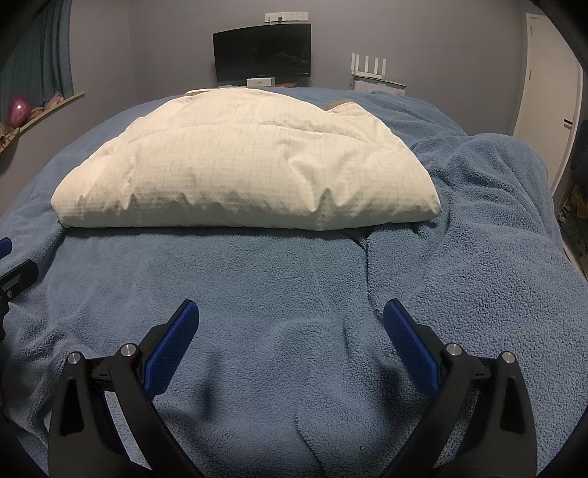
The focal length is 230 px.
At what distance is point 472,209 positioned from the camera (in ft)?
0.674

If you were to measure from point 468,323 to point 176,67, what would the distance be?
2.205 metres

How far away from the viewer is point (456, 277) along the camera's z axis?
0.147 m

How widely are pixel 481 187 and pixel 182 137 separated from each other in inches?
15.46

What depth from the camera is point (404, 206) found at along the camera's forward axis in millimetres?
226

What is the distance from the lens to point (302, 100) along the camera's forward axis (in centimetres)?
60.0

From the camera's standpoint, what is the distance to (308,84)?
135.8 centimetres

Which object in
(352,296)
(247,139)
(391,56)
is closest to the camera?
(352,296)

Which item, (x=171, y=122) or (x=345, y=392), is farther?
(x=171, y=122)

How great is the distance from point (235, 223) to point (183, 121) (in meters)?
0.179

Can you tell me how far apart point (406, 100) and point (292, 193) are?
0.690 m

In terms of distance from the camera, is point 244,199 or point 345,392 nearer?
point 345,392

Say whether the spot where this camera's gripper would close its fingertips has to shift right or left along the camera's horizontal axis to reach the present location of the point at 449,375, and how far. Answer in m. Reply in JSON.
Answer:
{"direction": "right", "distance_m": 0.050}

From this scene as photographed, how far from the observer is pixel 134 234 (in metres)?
0.247

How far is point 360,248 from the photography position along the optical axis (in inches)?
9.37

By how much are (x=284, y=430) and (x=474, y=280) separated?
174mm

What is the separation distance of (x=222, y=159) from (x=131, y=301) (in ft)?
0.591

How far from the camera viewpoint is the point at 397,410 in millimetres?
111

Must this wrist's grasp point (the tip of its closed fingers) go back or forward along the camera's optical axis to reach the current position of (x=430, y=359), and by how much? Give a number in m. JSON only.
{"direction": "back", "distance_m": 0.066}

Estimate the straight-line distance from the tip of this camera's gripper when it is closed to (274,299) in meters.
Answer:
0.068

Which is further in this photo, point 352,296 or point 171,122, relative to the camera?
point 171,122

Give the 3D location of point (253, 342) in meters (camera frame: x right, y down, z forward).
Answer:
(-0.032, 0.079, 0.164)

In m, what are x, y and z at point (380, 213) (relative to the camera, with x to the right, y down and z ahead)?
(0.091, -0.029, 0.230)

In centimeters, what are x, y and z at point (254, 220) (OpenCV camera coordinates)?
(-4.3, -2.2, 23.8)

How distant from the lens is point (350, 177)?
0.228m

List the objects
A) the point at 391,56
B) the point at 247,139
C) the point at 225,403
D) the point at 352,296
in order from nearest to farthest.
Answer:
the point at 225,403
the point at 352,296
the point at 247,139
the point at 391,56

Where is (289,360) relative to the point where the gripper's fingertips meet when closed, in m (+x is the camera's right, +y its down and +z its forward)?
(-0.005, 0.052, 0.023)
